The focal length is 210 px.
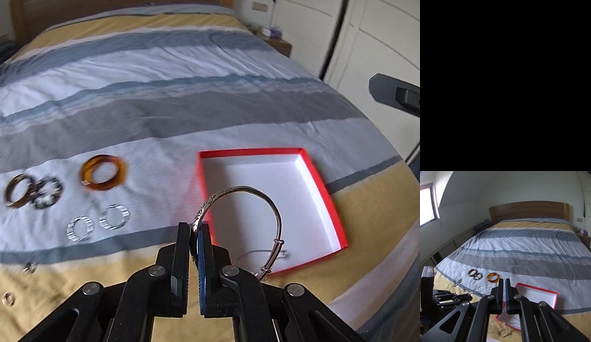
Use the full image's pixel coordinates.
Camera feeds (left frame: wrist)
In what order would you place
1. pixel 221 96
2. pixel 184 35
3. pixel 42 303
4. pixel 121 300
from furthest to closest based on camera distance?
pixel 184 35 > pixel 221 96 > pixel 42 303 > pixel 121 300

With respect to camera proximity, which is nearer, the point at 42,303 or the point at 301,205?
the point at 42,303

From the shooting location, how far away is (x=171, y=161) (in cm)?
35.9

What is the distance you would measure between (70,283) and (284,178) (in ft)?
1.266

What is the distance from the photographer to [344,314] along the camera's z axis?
0.207 metres

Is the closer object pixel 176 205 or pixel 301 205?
pixel 176 205

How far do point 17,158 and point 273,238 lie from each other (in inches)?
20.91

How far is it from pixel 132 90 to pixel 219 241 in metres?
0.432

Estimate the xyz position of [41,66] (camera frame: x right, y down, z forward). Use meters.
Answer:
(-0.757, -0.488, 0.639)

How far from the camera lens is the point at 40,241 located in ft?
0.744

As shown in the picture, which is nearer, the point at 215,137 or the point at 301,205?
the point at 301,205

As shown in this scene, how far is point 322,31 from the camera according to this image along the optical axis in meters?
1.199

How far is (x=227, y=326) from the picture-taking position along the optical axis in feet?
0.674

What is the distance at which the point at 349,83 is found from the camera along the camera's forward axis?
1174 mm

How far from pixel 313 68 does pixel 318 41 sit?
0.242 meters

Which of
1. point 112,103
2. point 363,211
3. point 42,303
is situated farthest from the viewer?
point 112,103

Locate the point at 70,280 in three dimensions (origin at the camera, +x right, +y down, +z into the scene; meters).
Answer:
(-0.183, 0.147, 0.207)

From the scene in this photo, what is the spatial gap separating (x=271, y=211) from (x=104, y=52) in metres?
0.873

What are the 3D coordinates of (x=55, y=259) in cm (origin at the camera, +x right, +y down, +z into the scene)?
(-21.6, 12.6, 21.9)

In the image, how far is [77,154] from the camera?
1.119 ft

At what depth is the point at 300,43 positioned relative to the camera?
1463mm

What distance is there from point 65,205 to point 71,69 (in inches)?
23.89

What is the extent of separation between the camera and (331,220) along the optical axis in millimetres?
297
